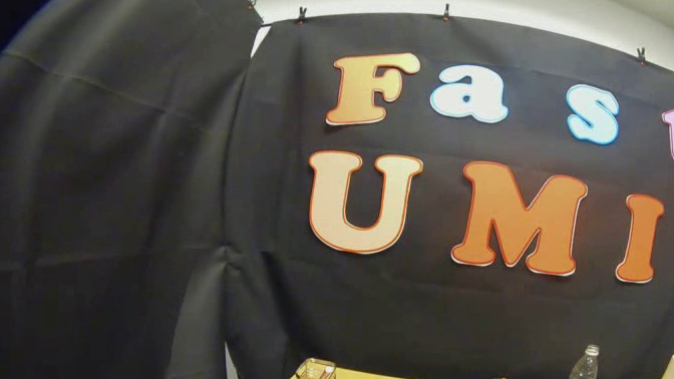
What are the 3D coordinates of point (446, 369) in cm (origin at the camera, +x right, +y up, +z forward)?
(30.0, -59.1, 75.3)

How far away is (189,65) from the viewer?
0.826 metres

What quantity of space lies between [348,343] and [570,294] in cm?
68.5

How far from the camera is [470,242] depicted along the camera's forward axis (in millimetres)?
795

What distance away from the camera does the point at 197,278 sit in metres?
0.802

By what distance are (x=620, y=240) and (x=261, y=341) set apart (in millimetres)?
1178

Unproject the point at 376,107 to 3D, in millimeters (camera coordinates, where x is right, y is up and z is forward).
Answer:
(110, 287, 956)

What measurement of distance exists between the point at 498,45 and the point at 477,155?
467mm

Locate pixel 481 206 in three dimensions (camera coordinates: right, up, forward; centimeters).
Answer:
(38.8, -4.3, 80.1)

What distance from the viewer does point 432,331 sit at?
31.04 inches

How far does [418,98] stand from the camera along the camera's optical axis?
2.999 feet

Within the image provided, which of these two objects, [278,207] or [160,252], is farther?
[278,207]

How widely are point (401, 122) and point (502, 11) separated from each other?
775 mm

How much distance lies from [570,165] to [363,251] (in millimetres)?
668

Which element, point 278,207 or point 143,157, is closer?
point 143,157

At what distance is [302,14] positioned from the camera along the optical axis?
3.677 feet

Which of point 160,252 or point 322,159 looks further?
point 322,159

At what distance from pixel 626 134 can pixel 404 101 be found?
0.712m

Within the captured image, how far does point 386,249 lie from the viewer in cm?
87.1

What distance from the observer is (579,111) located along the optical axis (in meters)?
0.750

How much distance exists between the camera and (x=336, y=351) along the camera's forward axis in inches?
34.63
